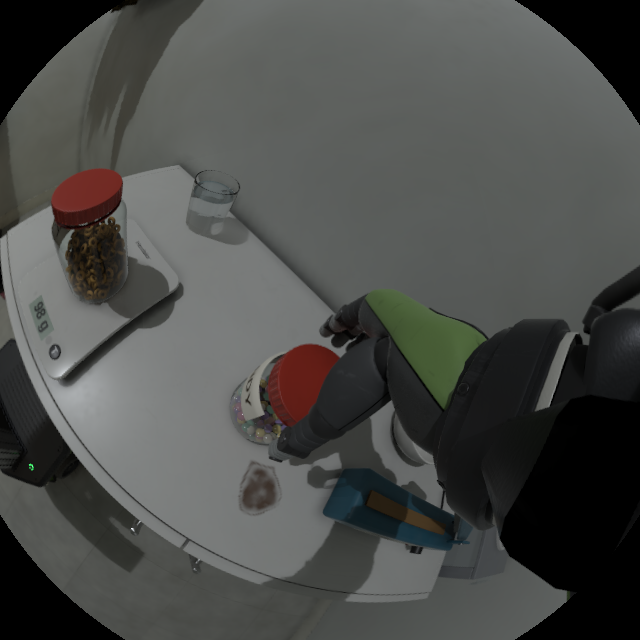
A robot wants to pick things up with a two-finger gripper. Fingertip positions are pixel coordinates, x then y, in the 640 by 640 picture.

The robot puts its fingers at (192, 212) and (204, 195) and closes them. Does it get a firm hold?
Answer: Yes

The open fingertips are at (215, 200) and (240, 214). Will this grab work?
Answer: Yes

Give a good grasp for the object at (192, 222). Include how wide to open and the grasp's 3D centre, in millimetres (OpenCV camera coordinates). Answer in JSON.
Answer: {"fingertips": [[185, 198], [235, 210]], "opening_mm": 89, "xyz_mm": [-176, -186, 299]}

